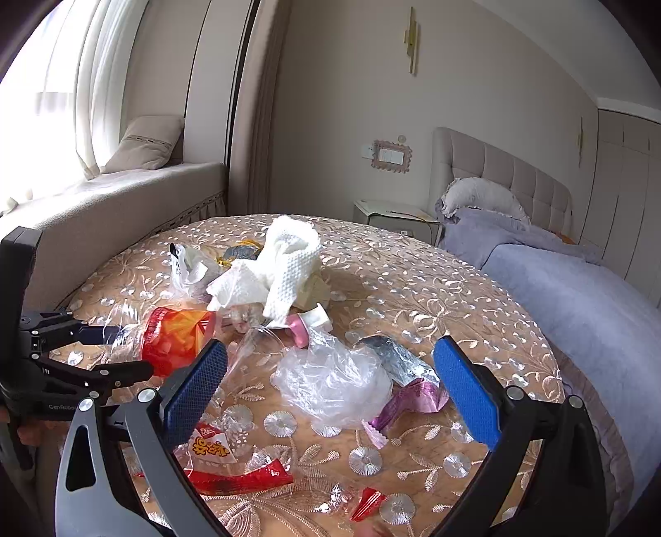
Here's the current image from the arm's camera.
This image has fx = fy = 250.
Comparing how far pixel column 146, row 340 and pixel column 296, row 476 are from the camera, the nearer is pixel column 296, row 476.
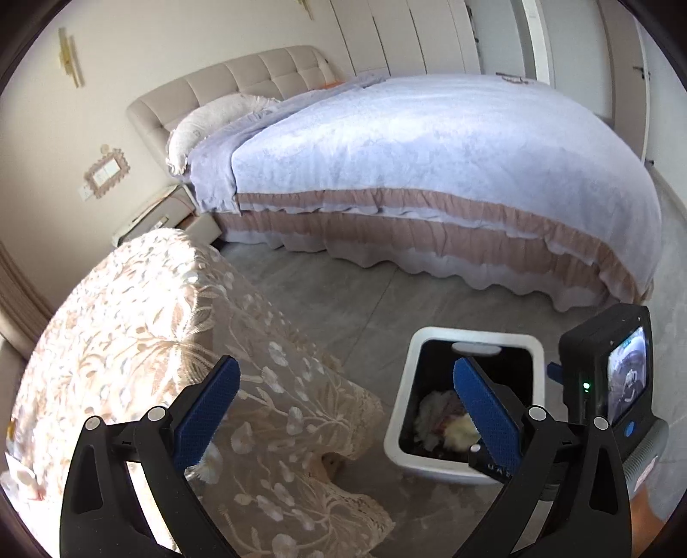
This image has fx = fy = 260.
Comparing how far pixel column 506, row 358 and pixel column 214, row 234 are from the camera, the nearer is pixel column 506, row 358.
